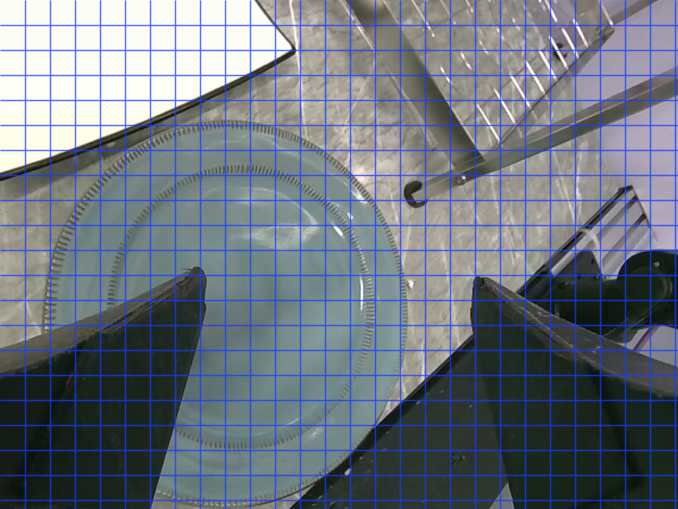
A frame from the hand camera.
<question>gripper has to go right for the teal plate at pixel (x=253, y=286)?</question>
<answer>no</answer>
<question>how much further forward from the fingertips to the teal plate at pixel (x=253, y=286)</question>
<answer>7.3 cm.</answer>
